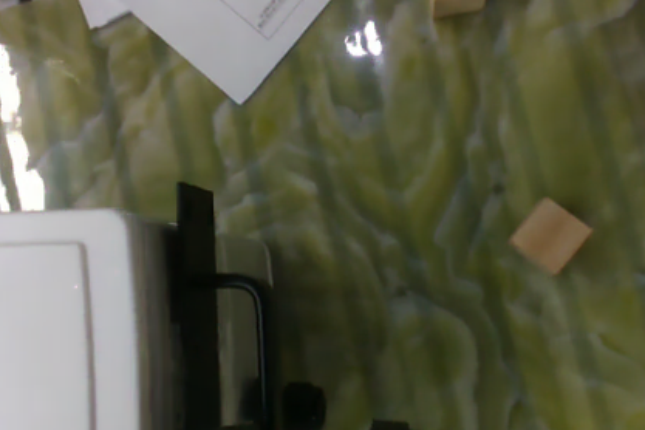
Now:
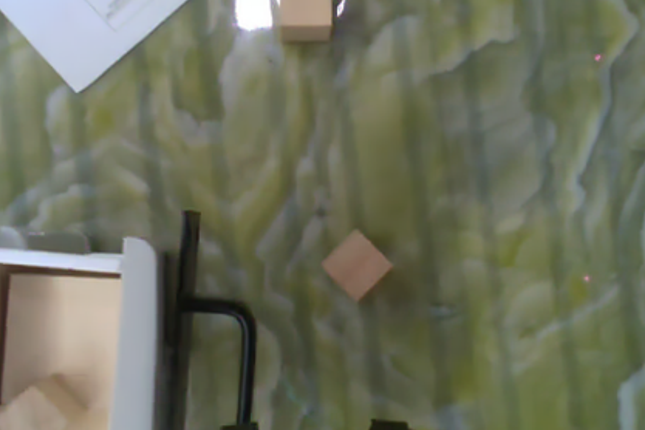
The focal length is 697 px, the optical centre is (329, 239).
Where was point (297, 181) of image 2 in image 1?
[468, 159]
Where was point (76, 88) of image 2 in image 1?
[238, 101]
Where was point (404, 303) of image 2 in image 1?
[605, 274]
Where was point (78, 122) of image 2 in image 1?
[244, 133]
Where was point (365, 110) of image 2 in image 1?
[532, 74]
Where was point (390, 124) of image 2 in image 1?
[561, 84]
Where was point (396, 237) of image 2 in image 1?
[586, 203]
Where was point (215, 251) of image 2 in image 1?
[392, 242]
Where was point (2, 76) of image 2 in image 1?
[168, 100]
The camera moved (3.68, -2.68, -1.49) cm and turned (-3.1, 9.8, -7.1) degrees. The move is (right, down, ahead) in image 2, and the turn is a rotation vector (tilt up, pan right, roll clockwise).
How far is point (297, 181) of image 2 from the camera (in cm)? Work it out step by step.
Match in image 1: (468, 159)
Lens distortion: small
Without the rotation = (468, 159) rotated by (3.1, -9.8, 7.1) degrees = (359, 133)
Disparity in x = 359 − 297 = 62 px
Pixels from centre = 359 − 329 = 30 px
Depth = (focal length × move right − pixels from centre × move ahead) ÷ disparity = (697 × 3.68 − 30 × (-1.49)) ÷ 62 = (2564.96 − (-44.7)) ÷ 62 = 2609.66 ÷ 62 = 42.1 cm
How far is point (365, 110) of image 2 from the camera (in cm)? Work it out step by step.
Match in image 1: (532, 74)
Lens distortion: small
Without the rotation = (532, 74) rotated by (3.1, -9.8, 7.1) degrees = (430, 59)
Disparity in x = 430 − 365 = 65 px
Pixels from centre = 430 − 329 = 101 px
Depth = (focal length × move right − pixels from centre × move ahead) ÷ disparity = (697 × 3.68 − 101 × (-1.49)) ÷ 65 = (2564.96 − (-150.49)) ÷ 65 = 2715.45 ÷ 65 = 41.8 cm
